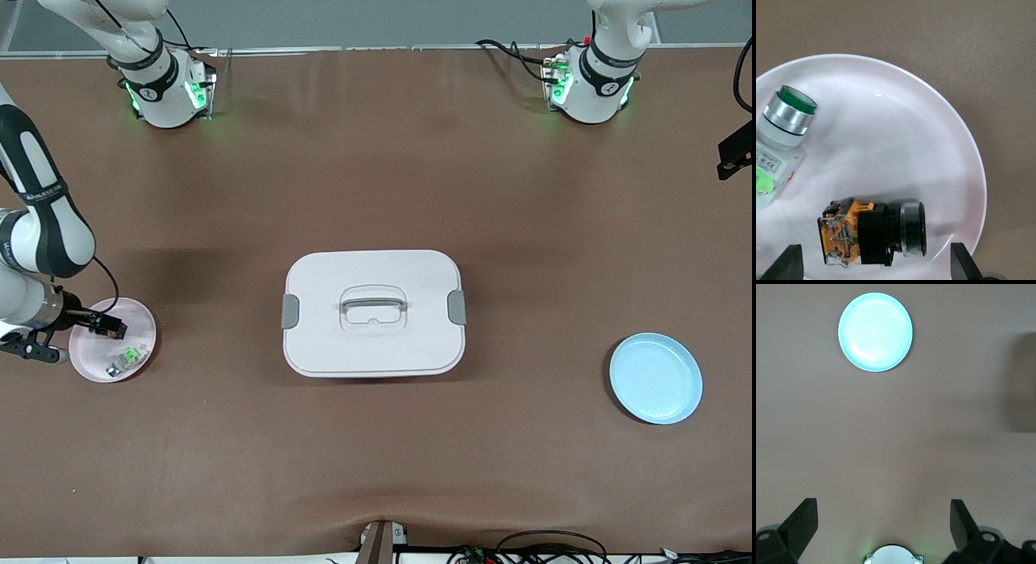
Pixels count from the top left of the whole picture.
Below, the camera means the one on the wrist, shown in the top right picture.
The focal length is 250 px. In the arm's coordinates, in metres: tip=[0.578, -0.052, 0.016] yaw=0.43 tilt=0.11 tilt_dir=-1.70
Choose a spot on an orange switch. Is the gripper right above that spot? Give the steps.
Orange switch: at (872, 231)
Spot straight below the gripper: (876, 247)
Offset right in the image ≈ -0.001 m
Offset up in the image ≈ 0.015 m
Image right, in the arm's axes = (cos(yaw), sin(yaw)) = (cos(0.43), sin(0.43)) = (0.909, 0.417)
Image up, in the arm's axes = (-sin(yaw), cos(yaw)) = (-0.417, 0.909)
Move = offset right × image right + offset up × image up = -0.001 × (0.909, 0.417) + 0.015 × (-0.417, 0.909) = (-0.007, 0.013) m
Goal = tip + move = (0.578, -0.052) + (-0.007, 0.013) = (0.571, -0.039) m
Length of the move = √((-0.007)² + 0.013²) = 0.015 m
Lined up (within 0.02 m)? 0.015 < 0.02, so yes
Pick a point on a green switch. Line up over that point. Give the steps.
Green switch: at (764, 155)
Spot straight below the gripper: (876, 247)
Offset right in the image ≈ -0.063 m
Offset up in the image ≈ 0.063 m
Image right, in the arm's axes = (cos(yaw), sin(yaw)) = (cos(0.43), sin(0.43)) = (0.909, 0.417)
Image up, in the arm's axes = (-sin(yaw), cos(yaw)) = (-0.417, 0.909)
Move = offset right × image right + offset up × image up = -0.063 × (0.909, 0.417) + 0.063 × (-0.417, 0.909) = (-0.084, 0.031) m
Goal = tip + move = (0.578, -0.052) + (-0.084, 0.031) = (0.494, -0.021) m
Length of the move = √((-0.084)² + 0.031²) = 0.090 m
Lined up already (within 0.02 m)? 0.090 ≥ 0.02, so no
